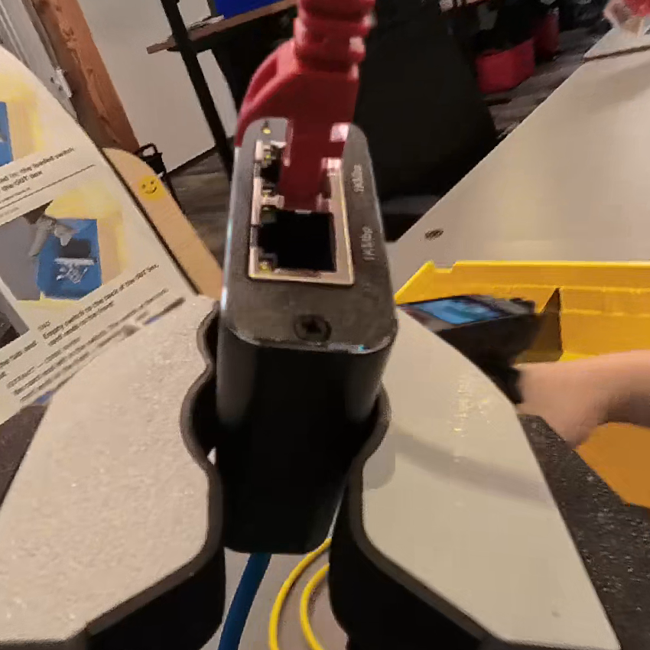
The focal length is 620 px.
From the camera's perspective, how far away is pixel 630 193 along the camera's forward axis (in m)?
1.046

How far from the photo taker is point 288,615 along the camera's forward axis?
0.473 metres

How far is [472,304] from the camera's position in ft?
1.141

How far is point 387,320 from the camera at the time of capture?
8.5 cm

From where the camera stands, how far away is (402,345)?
0.110 metres

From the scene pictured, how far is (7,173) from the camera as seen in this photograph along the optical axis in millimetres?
481

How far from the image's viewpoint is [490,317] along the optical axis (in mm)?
335

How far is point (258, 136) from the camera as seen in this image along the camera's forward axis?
103 mm
